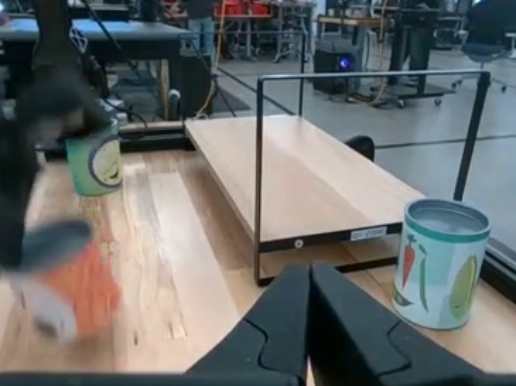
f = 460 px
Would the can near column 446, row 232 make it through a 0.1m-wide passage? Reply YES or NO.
YES
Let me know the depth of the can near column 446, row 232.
325mm
